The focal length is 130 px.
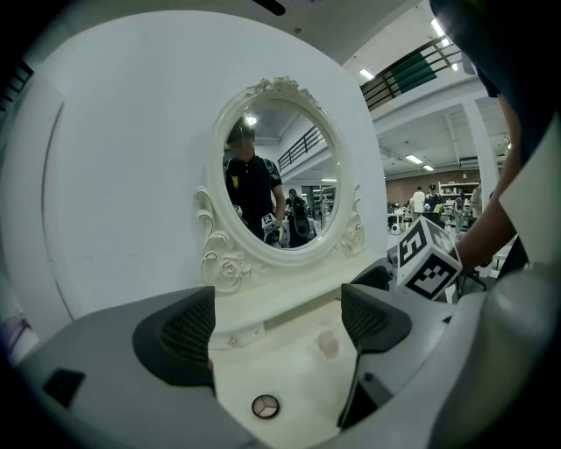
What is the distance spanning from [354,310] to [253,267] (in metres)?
0.36

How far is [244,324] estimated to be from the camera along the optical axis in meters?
0.26

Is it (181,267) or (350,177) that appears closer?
(181,267)

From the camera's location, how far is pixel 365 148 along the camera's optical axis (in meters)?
0.60

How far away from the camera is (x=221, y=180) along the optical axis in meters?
0.34

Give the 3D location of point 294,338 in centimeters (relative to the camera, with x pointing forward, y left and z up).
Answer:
(28.6, -4.5, -31.2)

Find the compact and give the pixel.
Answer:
(264, 407)

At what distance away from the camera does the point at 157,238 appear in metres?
0.31

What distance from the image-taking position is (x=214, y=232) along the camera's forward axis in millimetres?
345

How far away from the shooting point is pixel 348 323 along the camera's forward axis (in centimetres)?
6.6

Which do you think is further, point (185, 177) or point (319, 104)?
point (319, 104)

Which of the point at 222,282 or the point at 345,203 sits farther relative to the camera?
the point at 345,203

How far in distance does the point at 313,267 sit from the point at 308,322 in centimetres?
19.3

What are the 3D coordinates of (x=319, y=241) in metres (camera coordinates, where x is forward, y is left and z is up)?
(0.481, -0.156, -0.075)

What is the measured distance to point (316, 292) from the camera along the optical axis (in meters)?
0.35

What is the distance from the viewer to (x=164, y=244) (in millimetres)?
314

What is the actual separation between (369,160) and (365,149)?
0.07 m

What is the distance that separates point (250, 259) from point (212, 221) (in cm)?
15.6
